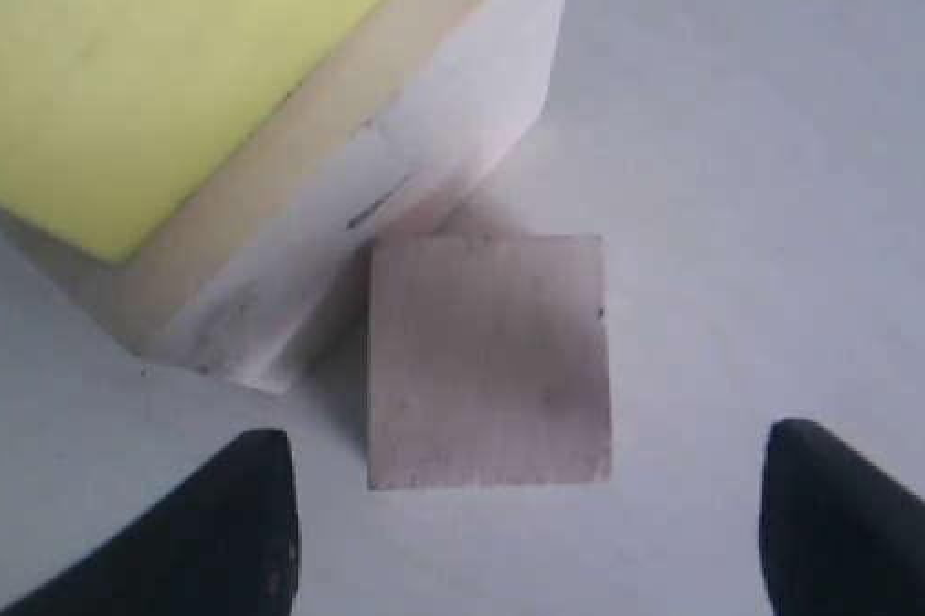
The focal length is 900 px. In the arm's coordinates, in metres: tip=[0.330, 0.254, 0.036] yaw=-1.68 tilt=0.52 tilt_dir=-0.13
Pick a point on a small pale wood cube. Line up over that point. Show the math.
Small pale wood cube: pixel (490, 381)
Spot straight below the gripper: (524, 480)
Offset right in the image ≈ -0.006 m
Offset up in the image ≈ 0.014 m
Image right, in the arm's axes = (cos(yaw), sin(yaw)) = (cos(-1.68), sin(-1.68)) = (-0.109, -0.994)
Image up, in the arm's axes = (-sin(yaw), cos(yaw)) = (0.994, -0.109)
Move = offset right × image right + offset up × image up = -0.006 × (-0.109, -0.994) + 0.014 × (0.994, -0.109) = (0.015, 0.004) m
Goal = tip + move = (0.330, 0.254) + (0.015, 0.004) = (0.345, 0.258) m
Length of the move = √(0.015² + 0.004²) = 0.016 m
Lined up before moving (within 0.02 m)? 0.016 < 0.02, so yes
